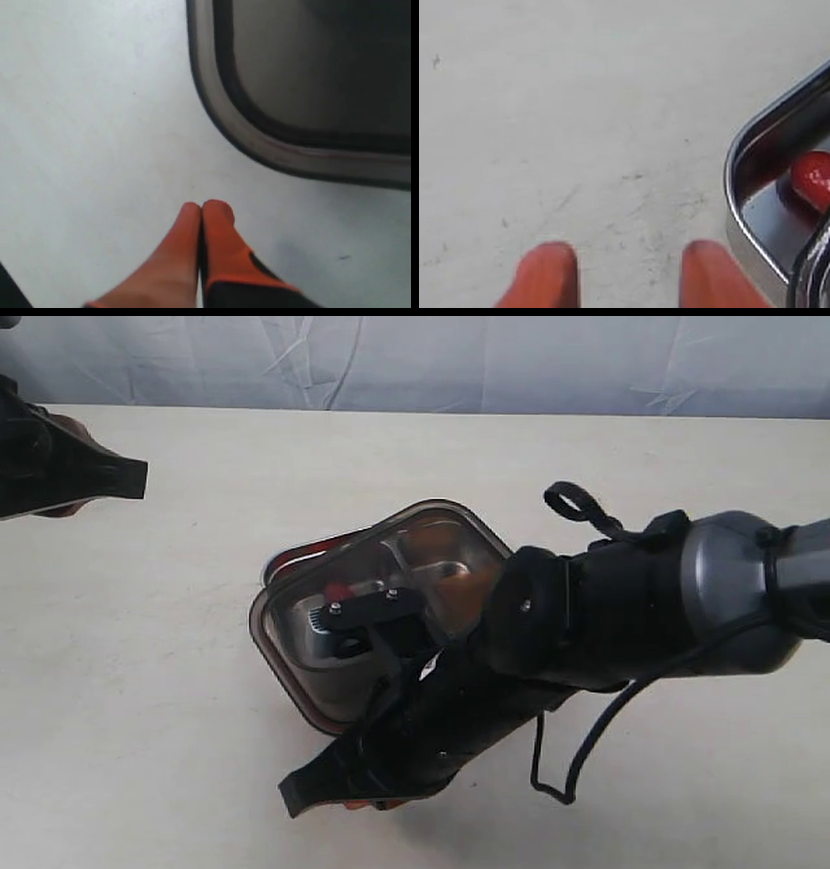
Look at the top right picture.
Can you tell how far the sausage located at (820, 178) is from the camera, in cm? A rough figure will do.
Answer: It's about 35 centimeters away.
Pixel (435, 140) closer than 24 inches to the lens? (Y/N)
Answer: Y.
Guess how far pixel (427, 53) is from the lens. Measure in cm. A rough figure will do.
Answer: 39 centimeters or so.
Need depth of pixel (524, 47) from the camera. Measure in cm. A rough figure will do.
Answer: Its depth is about 39 centimeters.
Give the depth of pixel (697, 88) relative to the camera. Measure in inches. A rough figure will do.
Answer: Looks like 15 inches.
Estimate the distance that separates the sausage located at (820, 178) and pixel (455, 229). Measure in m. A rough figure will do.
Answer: 0.17 meters
